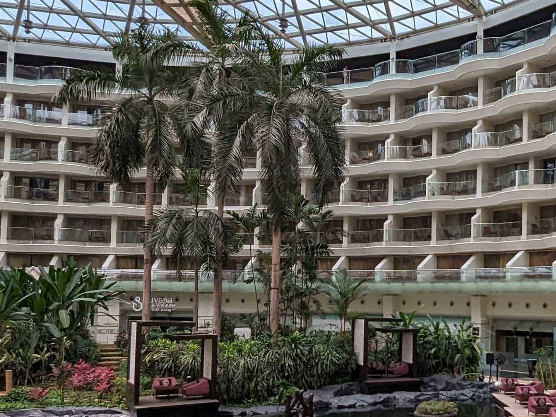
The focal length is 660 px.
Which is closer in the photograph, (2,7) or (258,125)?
(258,125)

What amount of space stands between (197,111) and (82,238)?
26517 mm

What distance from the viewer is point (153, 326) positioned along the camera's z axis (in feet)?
85.5

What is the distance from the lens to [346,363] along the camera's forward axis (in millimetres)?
30000

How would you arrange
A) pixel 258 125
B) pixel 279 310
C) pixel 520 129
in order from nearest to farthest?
pixel 258 125
pixel 279 310
pixel 520 129

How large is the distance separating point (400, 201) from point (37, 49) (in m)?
30.4

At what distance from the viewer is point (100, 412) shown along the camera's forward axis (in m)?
25.5

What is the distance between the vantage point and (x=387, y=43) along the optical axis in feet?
165

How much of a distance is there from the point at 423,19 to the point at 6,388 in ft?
114

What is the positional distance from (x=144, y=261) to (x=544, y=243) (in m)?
21.7

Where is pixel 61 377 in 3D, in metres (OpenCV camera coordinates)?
(-8.47, 7.08, 29.85)

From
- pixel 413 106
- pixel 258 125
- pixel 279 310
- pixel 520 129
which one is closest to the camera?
pixel 258 125

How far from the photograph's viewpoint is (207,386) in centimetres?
2565

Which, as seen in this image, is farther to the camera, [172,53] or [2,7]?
[2,7]

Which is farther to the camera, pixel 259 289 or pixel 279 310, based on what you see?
pixel 259 289

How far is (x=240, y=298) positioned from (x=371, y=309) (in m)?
9.72

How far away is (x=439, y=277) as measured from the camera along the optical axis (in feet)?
136

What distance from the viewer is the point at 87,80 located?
3267 centimetres

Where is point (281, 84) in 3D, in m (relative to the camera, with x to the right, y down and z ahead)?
(0.41, -5.16, 29.36)

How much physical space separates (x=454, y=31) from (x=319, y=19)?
9965mm

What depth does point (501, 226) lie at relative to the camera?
1581 inches

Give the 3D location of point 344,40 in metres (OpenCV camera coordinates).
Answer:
(5.50, -12.79, 52.40)

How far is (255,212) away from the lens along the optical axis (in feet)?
125
